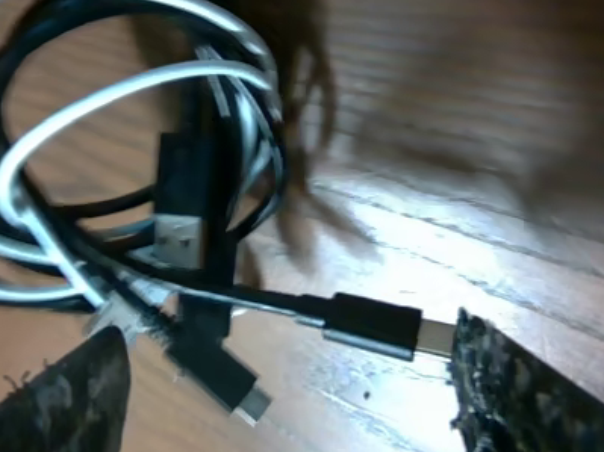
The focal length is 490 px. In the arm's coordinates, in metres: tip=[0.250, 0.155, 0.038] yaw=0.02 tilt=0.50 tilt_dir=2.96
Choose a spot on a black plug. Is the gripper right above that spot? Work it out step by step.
Black plug: at (371, 327)
Spot straight below the gripper: (364, 269)
Gap right in the picture ≈ 0.013 m
Gap up in the picture ≈ 0.006 m (measured in the arm's xy plane; from this camera angle, the point appears below the landing spot)
Picture right, in the arm's axes = (cos(yaw), sin(yaw)) = (cos(0.02), sin(0.02)) = (1.000, 0.020)
Picture up, in the arm's axes = (-sin(yaw), cos(yaw)) = (-0.020, 1.000)
Move = gap right × picture right + gap up × picture up = 0.013 × (1.000, 0.020) + 0.006 × (-0.020, 1.000) = (0.013, 0.006) m
Target = tip + move = (0.250, 0.155) + (0.013, 0.006) = (0.263, 0.161) m
Distance to move = √(0.013² + 0.006²) = 0.014 m
Lined up (within 0.02 m)? 0.014 < 0.02, so yes
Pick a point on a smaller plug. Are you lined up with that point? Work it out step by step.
Smaller plug: at (238, 386)
Spot straight below the gripper: (364, 269)
Gap right in the picture ≈ -0.013 m
Gap up in the picture ≈ -0.012 m
Picture right, in the arm's axes = (cos(yaw), sin(yaw)) = (cos(0.02), sin(0.02)) = (1.000, 0.020)
Picture up, in the arm's axes = (-sin(yaw), cos(yaw)) = (-0.020, 1.000)
Move = gap right × picture right + gap up × picture up = -0.013 × (1.000, 0.020) + (-0.012) × (-0.020, 1.000) = (-0.013, -0.012) m
Target = tip + move = (0.250, 0.155) + (-0.013, -0.012) = (0.237, 0.143) m
Distance to move = √((-0.013)² + (-0.012)²) = 0.018 m
Lined up (within 0.02 m)? 0.018 < 0.02, so yes
